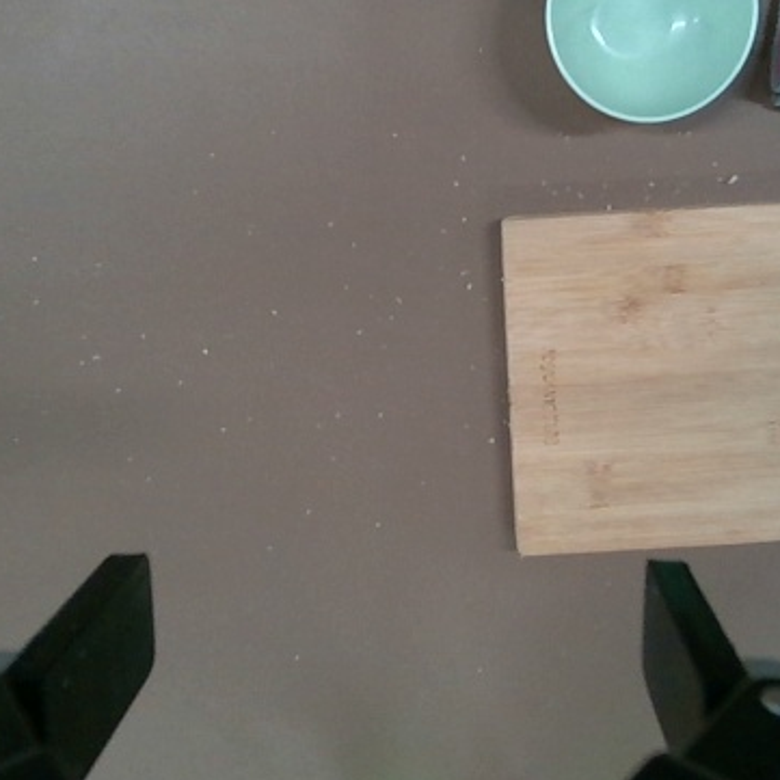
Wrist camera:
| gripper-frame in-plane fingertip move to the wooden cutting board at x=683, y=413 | Right 16.4 cm / down 7.9 cm |
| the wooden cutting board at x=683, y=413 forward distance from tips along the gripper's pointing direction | 39.0 cm |
